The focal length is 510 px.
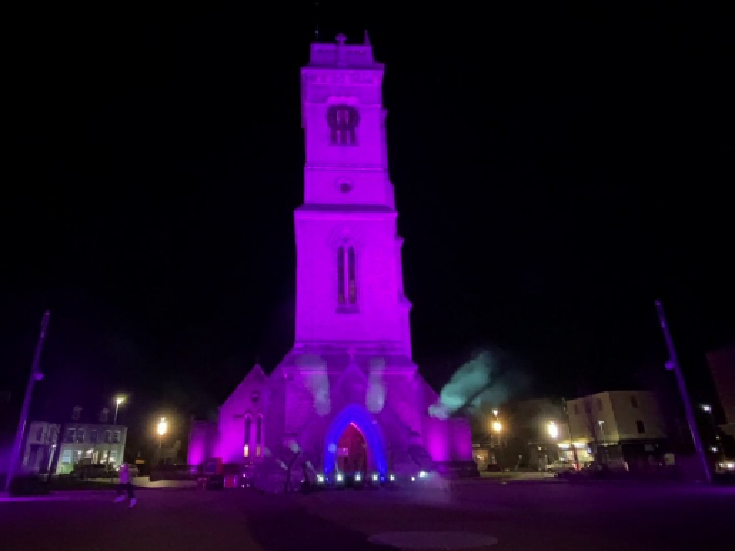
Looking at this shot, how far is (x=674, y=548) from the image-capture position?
28.1ft

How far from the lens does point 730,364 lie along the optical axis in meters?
39.5

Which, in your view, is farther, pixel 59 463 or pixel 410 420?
pixel 59 463

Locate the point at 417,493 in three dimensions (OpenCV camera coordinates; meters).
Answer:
(2.12, 9.45, 22.32)

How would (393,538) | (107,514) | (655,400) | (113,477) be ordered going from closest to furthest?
1. (393,538)
2. (107,514)
3. (113,477)
4. (655,400)

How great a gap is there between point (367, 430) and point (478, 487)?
6545 mm

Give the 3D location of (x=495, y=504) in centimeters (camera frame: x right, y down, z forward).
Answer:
(415, 747, 1693)

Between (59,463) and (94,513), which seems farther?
(59,463)

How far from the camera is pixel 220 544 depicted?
9.20 m

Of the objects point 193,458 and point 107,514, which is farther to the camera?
point 193,458

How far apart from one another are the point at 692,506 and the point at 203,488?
2426cm

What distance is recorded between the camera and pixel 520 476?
153 feet

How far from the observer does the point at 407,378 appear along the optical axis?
2936 cm

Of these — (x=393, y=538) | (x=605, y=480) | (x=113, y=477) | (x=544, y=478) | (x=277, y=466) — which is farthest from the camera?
(x=113, y=477)

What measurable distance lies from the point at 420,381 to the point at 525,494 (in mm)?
11265

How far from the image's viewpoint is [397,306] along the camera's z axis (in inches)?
1230

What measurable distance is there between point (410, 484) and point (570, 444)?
4850 cm

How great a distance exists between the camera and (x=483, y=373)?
64359 millimetres

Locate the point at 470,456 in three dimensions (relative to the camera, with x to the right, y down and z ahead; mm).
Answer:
(7121, 12659, 36285)

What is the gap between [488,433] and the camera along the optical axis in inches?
2932

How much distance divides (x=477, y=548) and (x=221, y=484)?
24911 millimetres

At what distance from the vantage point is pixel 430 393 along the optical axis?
35589 millimetres

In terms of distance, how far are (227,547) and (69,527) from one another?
5.64m
